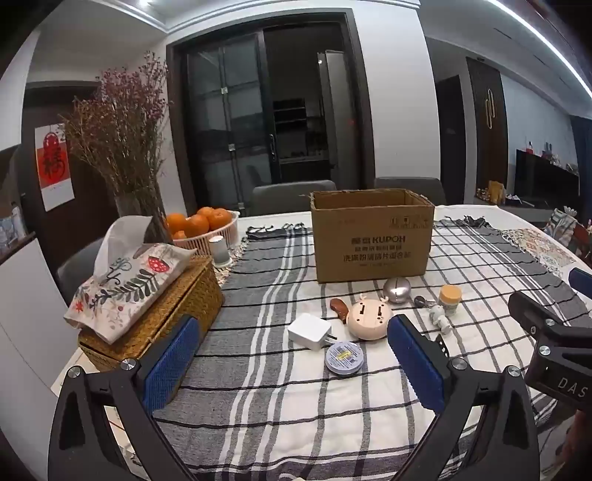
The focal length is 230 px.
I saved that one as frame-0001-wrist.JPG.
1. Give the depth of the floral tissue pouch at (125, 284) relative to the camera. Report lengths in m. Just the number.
0.24
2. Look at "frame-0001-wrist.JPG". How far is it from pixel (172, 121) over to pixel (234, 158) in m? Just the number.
0.65
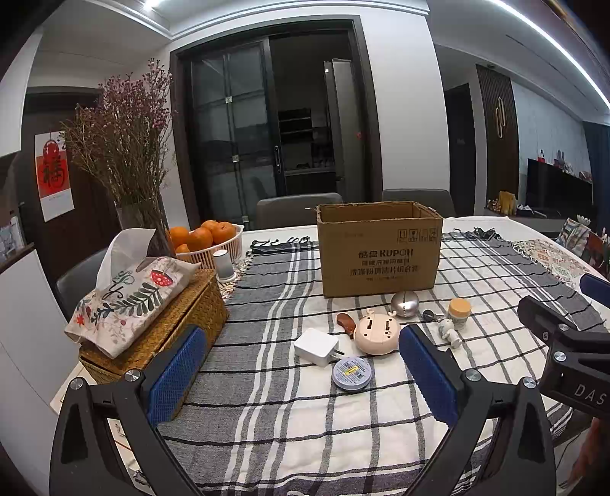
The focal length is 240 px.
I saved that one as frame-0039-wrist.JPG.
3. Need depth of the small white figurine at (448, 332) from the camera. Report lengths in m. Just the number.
0.29
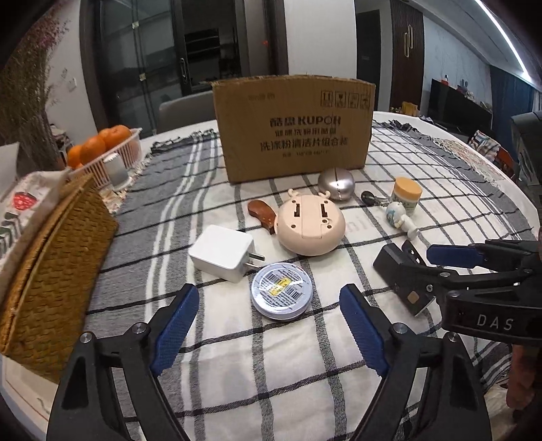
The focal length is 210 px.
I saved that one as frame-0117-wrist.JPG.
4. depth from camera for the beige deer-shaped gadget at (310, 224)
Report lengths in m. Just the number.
0.19
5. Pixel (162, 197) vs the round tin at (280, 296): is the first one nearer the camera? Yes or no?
No
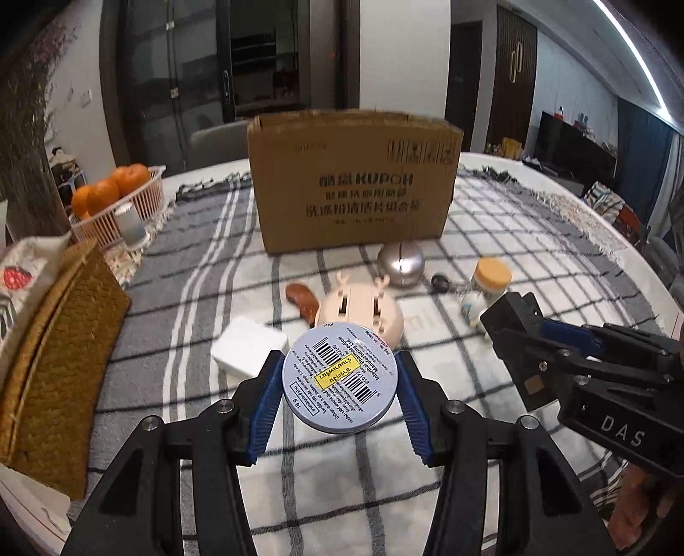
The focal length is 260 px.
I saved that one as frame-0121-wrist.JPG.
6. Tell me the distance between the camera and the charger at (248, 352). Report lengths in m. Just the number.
0.19
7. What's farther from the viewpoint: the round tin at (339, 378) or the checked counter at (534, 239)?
checked counter
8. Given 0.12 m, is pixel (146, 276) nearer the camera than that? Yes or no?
No
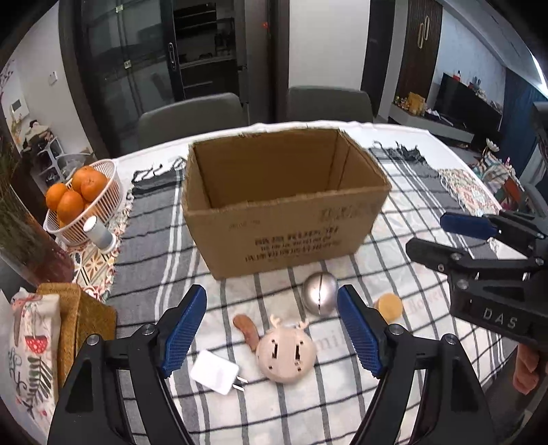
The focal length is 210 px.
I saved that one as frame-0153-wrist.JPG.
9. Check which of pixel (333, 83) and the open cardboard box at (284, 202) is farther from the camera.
pixel (333, 83)
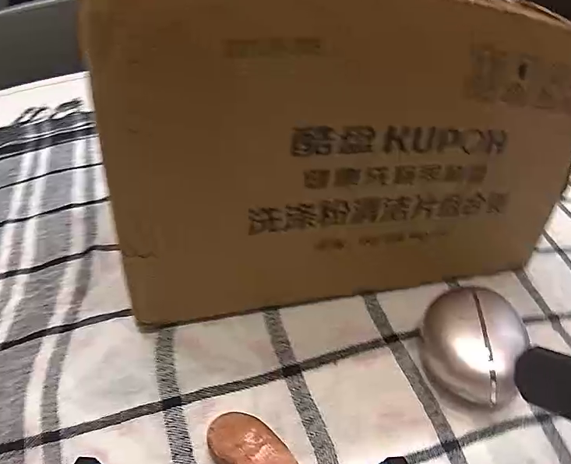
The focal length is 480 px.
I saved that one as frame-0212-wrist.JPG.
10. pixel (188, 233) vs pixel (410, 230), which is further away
pixel (410, 230)
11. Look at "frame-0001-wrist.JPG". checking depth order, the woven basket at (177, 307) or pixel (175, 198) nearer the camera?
woven basket at (177, 307)
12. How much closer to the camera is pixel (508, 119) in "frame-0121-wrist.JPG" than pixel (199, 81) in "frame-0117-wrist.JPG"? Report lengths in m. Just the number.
0.72
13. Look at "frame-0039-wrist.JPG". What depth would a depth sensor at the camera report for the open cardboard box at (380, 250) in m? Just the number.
0.39
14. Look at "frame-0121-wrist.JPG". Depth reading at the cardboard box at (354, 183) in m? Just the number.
0.25
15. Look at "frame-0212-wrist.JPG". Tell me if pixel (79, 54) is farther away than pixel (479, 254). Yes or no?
Yes
